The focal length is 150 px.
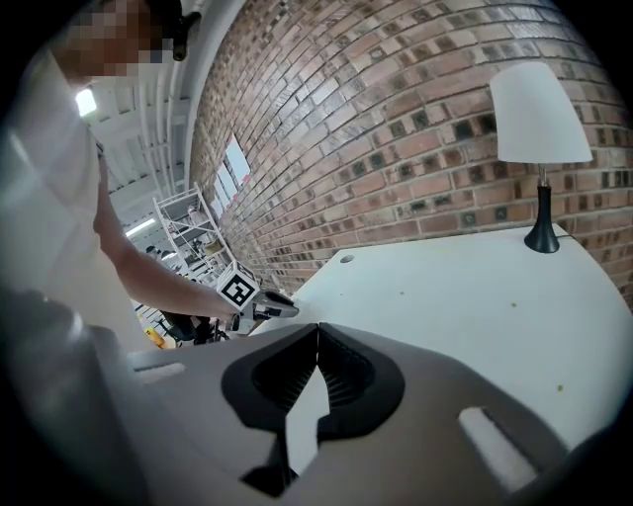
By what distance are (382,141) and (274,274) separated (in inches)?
49.46

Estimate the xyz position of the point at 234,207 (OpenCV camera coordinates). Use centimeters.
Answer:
(-73.4, -39.6, 119.4)

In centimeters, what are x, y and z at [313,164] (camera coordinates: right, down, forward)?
(-2.0, -35.2, 55.2)

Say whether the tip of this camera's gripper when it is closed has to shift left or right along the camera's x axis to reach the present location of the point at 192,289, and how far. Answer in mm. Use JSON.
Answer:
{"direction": "left", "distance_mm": 247}

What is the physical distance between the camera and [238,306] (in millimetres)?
277

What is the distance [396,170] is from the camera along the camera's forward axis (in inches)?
15.40

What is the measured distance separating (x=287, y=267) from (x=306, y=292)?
0.658 metres

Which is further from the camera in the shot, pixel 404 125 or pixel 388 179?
pixel 388 179

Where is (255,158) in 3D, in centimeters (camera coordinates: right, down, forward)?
(-35.4, -52.9, 73.3)

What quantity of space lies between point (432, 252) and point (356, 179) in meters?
0.339

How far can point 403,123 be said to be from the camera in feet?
1.002

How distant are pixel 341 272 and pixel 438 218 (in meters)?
0.354

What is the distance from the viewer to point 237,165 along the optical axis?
0.869 metres

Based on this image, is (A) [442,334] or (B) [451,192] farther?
(B) [451,192]

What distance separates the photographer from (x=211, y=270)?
6.061 feet

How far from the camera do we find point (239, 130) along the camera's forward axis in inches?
27.24

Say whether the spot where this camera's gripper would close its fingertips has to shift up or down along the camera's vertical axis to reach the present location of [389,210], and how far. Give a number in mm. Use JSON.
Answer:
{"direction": "up", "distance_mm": 191}

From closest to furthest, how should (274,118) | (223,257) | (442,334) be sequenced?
(442,334), (274,118), (223,257)

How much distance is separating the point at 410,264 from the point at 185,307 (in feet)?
1.767

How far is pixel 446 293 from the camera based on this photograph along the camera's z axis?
23.1 cm

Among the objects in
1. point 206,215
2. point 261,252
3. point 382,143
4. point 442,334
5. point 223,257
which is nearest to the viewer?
point 442,334

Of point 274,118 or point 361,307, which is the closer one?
point 361,307

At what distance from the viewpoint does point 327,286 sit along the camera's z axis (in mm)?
457

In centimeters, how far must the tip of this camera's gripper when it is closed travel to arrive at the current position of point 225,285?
24.0

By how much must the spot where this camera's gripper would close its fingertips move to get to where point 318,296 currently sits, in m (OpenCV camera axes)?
(0.009, 0.078, 0.317)

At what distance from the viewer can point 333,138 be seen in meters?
0.449

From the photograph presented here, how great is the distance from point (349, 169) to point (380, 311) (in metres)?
0.456
